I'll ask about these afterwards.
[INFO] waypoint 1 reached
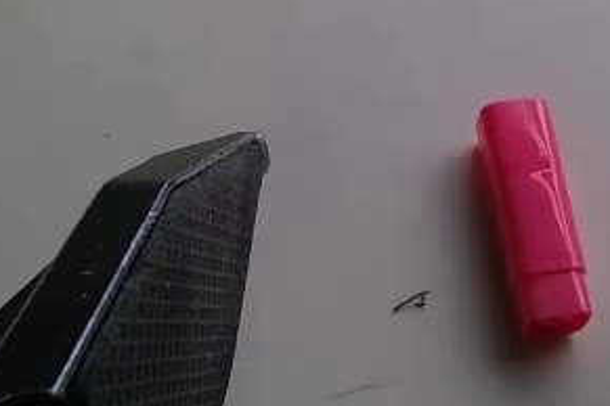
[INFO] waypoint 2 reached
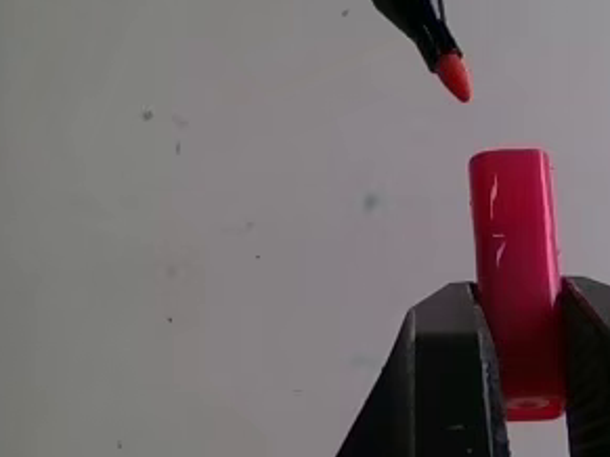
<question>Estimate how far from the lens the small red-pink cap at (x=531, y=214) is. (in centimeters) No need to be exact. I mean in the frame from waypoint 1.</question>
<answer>11 cm</answer>
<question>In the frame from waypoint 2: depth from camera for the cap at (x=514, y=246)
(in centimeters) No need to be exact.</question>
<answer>10 cm</answer>
